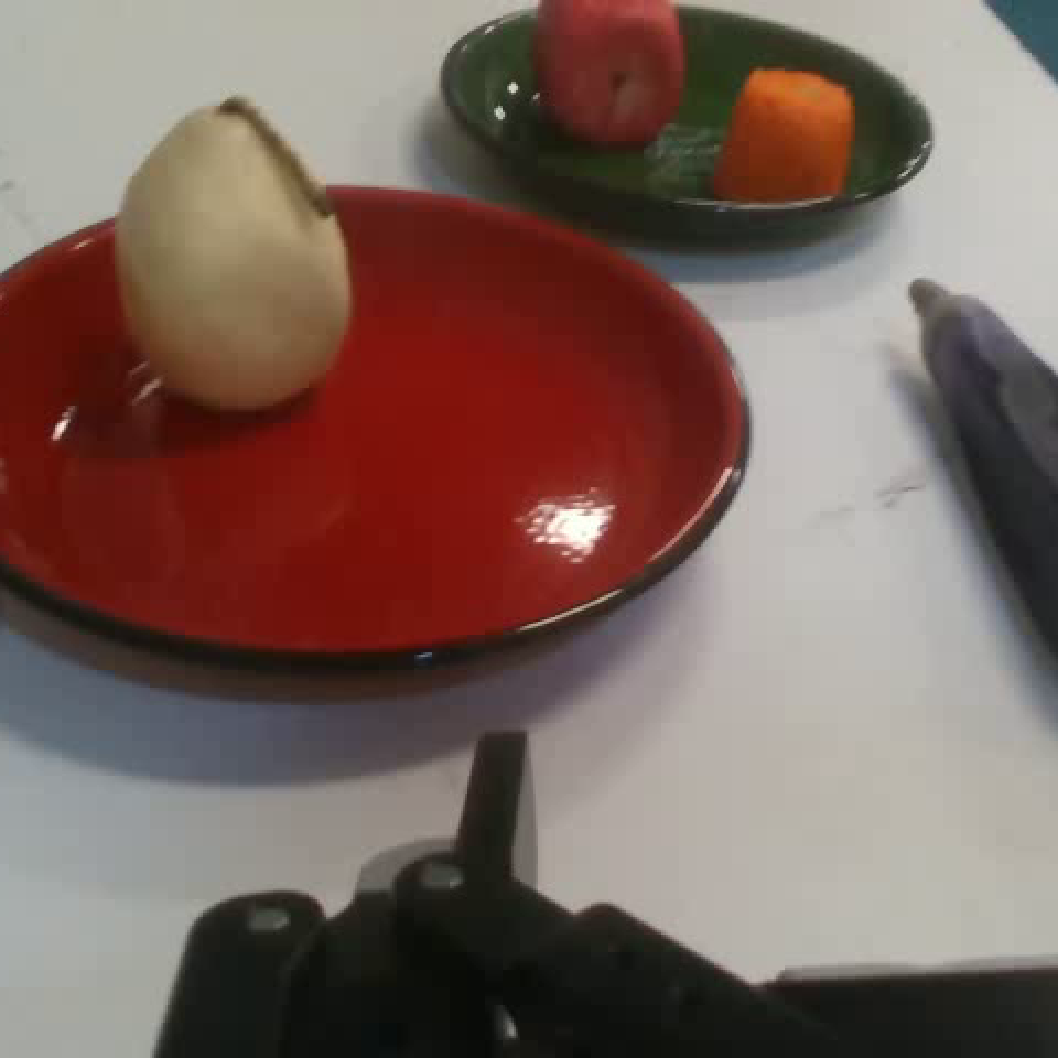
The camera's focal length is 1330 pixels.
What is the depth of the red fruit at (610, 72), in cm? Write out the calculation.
Real size ~ 6.7 cm
Edges: (538, 72), (684, 72)
Size in pixels = 684 - 538 = 146 px
Depth = focal length * real size / size in pixels = 1330 * 6.7 / 146 = 61.0 cm
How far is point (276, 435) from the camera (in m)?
0.431
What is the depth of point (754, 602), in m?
0.400
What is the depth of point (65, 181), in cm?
54.7
